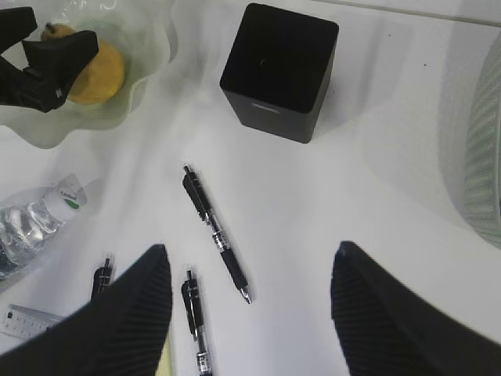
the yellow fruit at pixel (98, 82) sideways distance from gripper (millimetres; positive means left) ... +142
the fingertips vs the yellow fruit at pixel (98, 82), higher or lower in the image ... lower
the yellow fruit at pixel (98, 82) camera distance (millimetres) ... 380
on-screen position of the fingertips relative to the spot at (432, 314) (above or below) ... above
